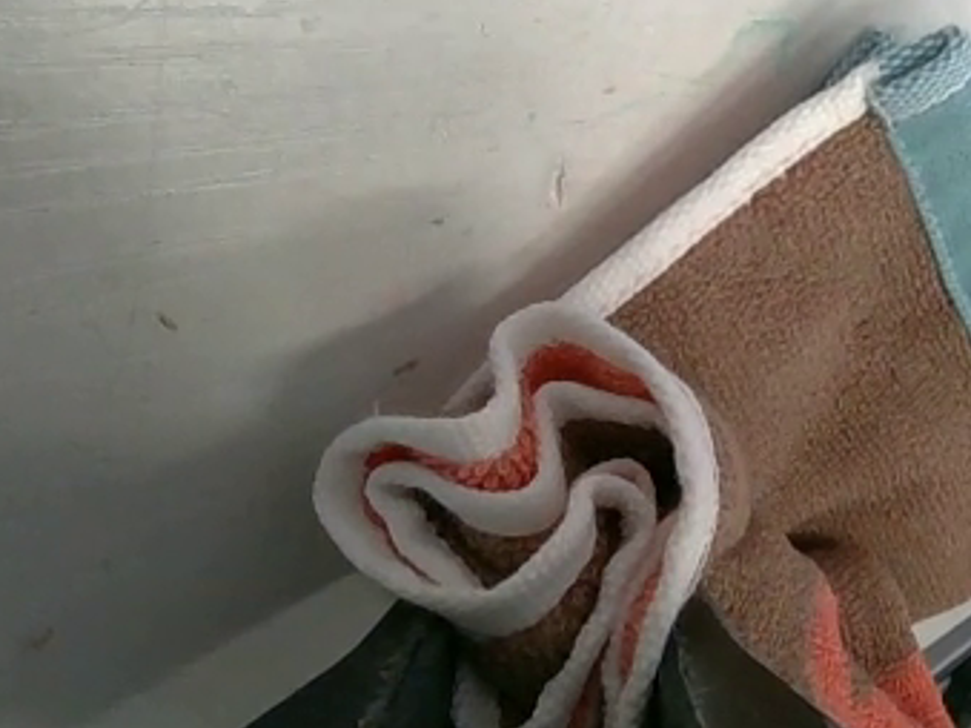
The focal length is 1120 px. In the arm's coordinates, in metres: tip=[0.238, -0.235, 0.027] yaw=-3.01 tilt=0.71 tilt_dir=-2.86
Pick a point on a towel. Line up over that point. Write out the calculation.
Towel: pixel (840, 345)
Spot straight below the gripper: (483, 484)
Error right in the image: about 0.053 m
Error up in the image: about 0.008 m
Image right, in the arm's axes = (cos(yaw), sin(yaw)) = (cos(-3.01), sin(-3.01)) = (-0.991, -0.131)
Image up, in the arm's axes = (-sin(yaw), cos(yaw)) = (0.131, -0.991)
Move = error right * image right + error up * image up = 0.053 * (-0.991, -0.131) + 0.008 * (0.131, -0.991) = (-0.051, -0.015) m
Target = tip + move = (0.238, -0.235) + (-0.051, -0.015) = (0.187, -0.250) m
Distance to move = sqrt((-0.051)^2 + (-0.015)^2) = 0.053 m
Already lined up (within 0.02 m)? 0.053 >= 0.02, so no
